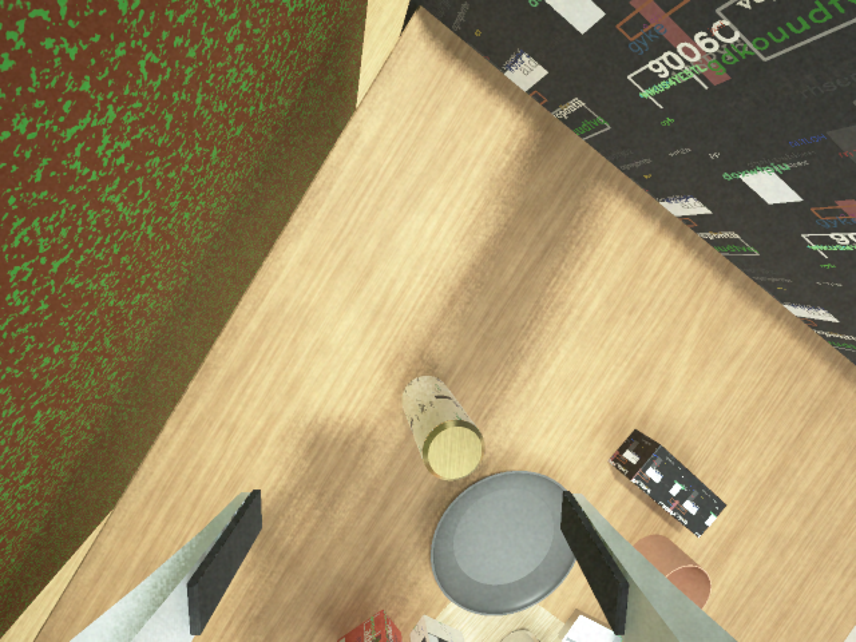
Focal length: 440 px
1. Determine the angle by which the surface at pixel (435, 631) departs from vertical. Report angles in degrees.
about 0 degrees
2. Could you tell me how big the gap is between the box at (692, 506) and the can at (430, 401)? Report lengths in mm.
about 224 millimetres
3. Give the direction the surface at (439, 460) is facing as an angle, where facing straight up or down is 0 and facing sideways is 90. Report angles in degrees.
about 0 degrees
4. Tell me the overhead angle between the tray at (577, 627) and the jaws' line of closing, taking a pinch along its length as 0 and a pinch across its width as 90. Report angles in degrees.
about 33 degrees
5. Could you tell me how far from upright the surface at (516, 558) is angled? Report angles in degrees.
about 90 degrees
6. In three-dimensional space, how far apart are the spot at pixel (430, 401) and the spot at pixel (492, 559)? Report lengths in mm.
about 263 millimetres
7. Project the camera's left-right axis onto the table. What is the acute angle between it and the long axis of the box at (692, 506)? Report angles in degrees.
about 41 degrees
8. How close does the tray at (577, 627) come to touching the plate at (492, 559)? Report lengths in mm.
about 64 millimetres
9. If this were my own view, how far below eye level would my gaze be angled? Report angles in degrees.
about 75 degrees
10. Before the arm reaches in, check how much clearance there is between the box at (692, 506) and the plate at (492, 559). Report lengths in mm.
about 63 millimetres
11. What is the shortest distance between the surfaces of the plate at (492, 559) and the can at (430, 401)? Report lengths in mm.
about 86 millimetres
